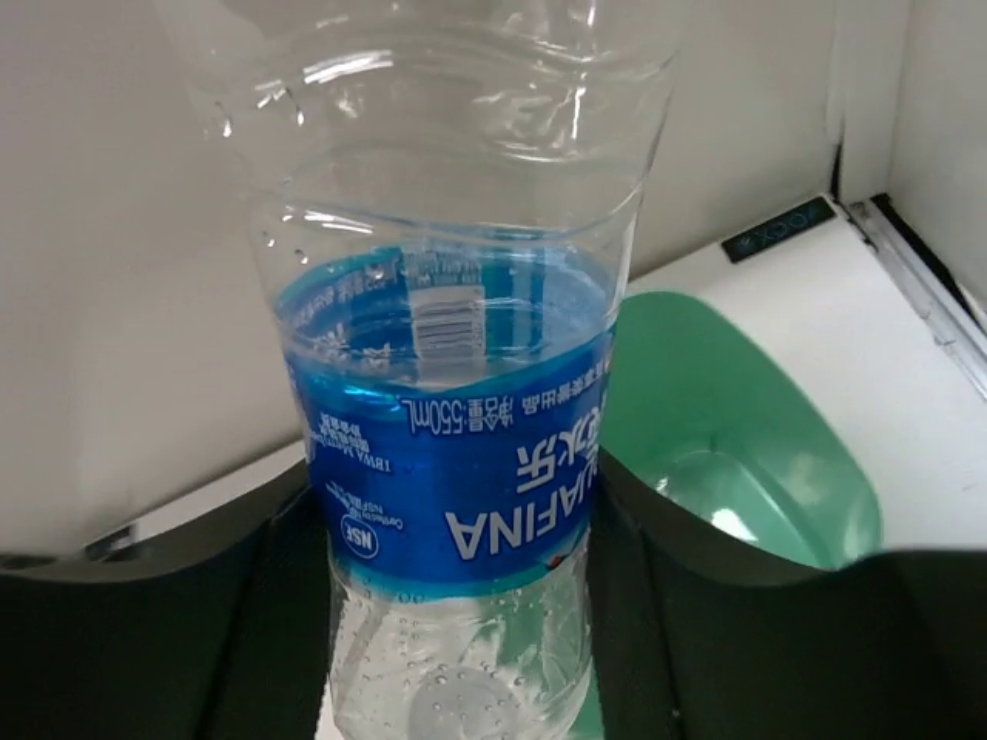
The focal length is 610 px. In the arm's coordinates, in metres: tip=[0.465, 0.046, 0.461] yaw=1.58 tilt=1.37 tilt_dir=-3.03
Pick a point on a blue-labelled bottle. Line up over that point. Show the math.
Blue-labelled bottle: at (443, 417)
Where the gripper would land: (468, 446)
Error right in the image ≈ 0.026 m (measured in the arm's xy plane; from this camera angle, the point appears left of the landing spot)
Error up in the image ≈ -0.017 m (measured in the arm's xy plane; from this camera angle, the point appears above the landing spot)
Image right, in the arm's axes = (cos(yaw), sin(yaw)) = (cos(1.58), sin(1.58)) = (-0.009, 1.000)
Image up, in the arm's axes = (-sin(yaw), cos(yaw)) = (-1.000, -0.009)
Move = error right × image right + error up × image up = 0.026 × (-0.009, 1.000) + (-0.017) × (-1.000, -0.009) = (0.017, 0.026) m
Goal = tip + move = (0.465, 0.046) + (0.017, 0.026) = (0.482, 0.072) m
Distance to move = √(0.017² + 0.026²) = 0.031 m
Lined up already (within 0.02 m)? 0.031 ≥ 0.02, so no
